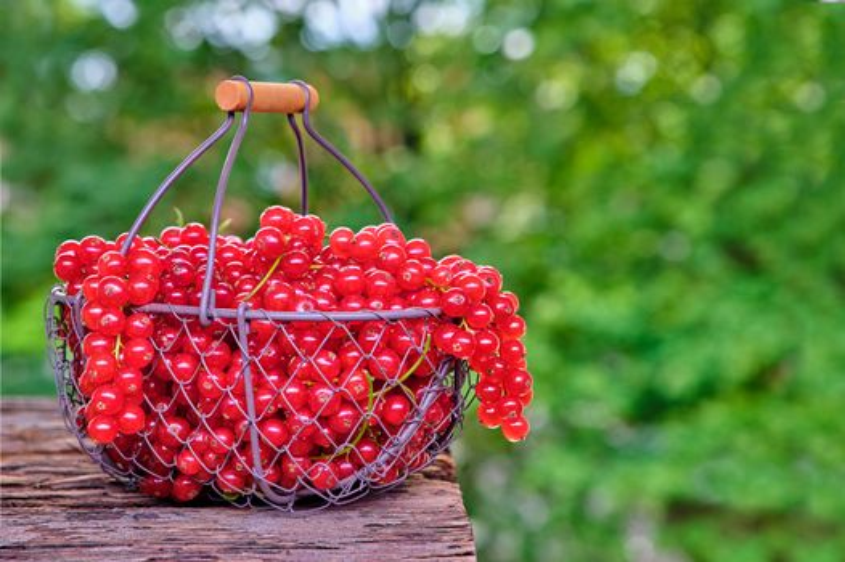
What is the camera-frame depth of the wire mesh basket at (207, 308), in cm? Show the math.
Edges: (280, 81), (280, 510)
True size across the view ≈ 15.0 cm
Apparent size = 510 − 81 = 429 px
Focal length ≈ 1880 px
Distance = focal length × true size ÷ apparent size = 1880 × 15.0 ÷ 429 = 65.7 cm
